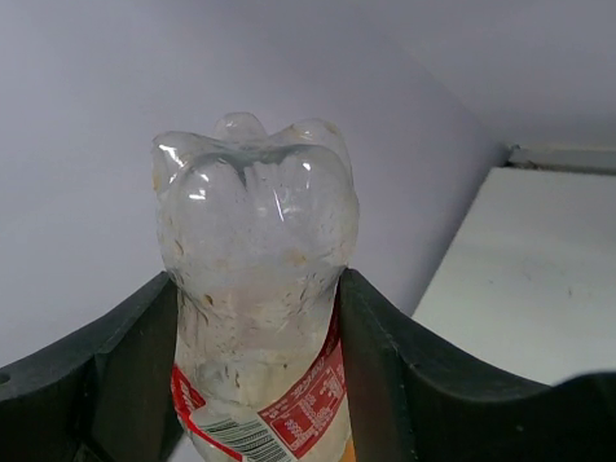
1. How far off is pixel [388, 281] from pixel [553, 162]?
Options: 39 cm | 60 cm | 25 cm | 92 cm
25 cm
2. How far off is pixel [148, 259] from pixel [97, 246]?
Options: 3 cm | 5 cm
5 cm
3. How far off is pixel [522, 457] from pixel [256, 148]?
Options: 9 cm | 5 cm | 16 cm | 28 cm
9 cm
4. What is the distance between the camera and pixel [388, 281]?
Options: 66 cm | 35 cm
66 cm
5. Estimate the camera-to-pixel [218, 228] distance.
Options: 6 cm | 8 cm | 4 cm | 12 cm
12 cm
